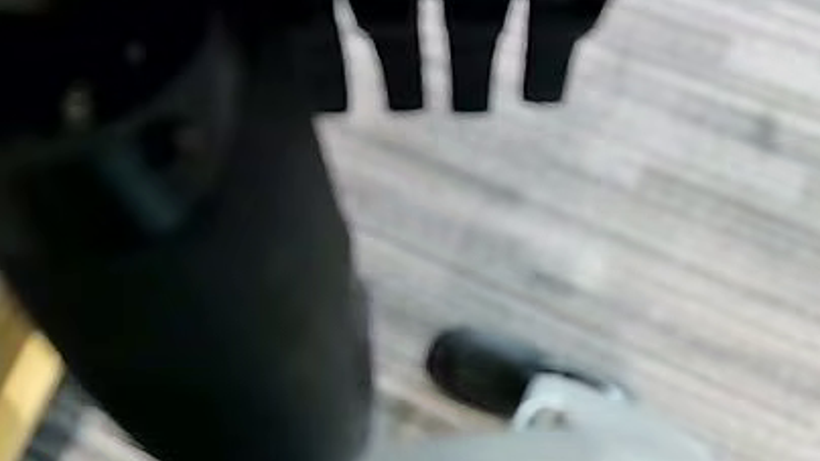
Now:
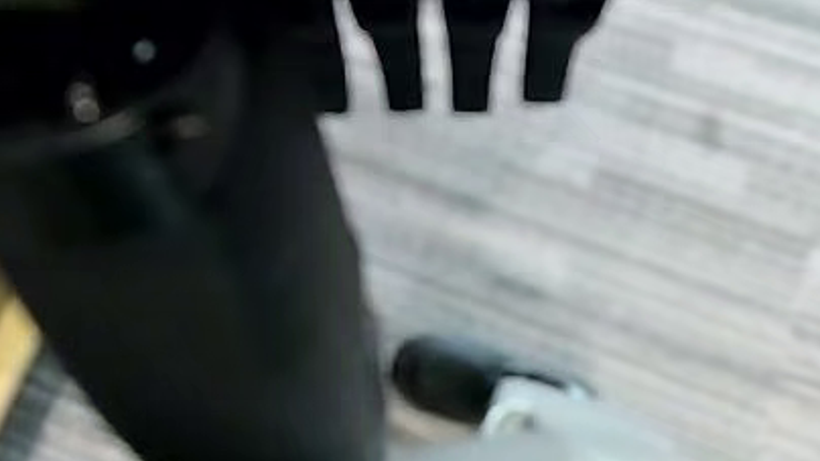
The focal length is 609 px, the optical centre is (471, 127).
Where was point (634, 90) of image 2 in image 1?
[686, 87]
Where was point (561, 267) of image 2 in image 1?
[604, 265]
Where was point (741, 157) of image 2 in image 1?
[799, 160]
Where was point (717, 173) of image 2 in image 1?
[771, 176]
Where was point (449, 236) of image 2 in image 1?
[491, 228]
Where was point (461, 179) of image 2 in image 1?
[505, 172]
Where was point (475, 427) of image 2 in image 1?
[507, 421]
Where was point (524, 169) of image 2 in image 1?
[569, 164]
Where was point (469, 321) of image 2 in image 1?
[509, 315]
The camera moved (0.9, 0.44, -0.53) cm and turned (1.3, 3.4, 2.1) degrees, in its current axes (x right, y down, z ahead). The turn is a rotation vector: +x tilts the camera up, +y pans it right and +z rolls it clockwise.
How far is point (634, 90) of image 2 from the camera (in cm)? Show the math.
In image 1: (686, 87)
Lens distortion: small
Without the rotation = (686, 87) rotated by (-1.3, -3.4, -2.1) degrees = (645, 94)
Shift in x = 645 - 634 = 11 px
Pixels from centre = 645 - 471 = 174 px
Depth = (focal length * move right - pixels from centre * move ahead) / shift = (609 * 0.9 - 174 * (-0.53)) / 11 = (548.1 - (-92.22)) / 11 = 640.32 / 11 = 58.2 cm
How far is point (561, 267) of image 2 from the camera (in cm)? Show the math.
In image 1: (604, 265)
Lens distortion: small
Without the rotation = (604, 265) rotated by (-1.3, -3.4, -2.1) degrees = (572, 274)
Shift in x = 572 - 561 = 11 px
Pixels from centre = 572 - 471 = 101 px
Depth = (focal length * move right - pixels from centre * move ahead) / shift = (609 * 0.9 - 101 * (-0.53)) / 11 = (548.1 - (-53.53)) / 11 = 601.63 / 11 = 54.7 cm
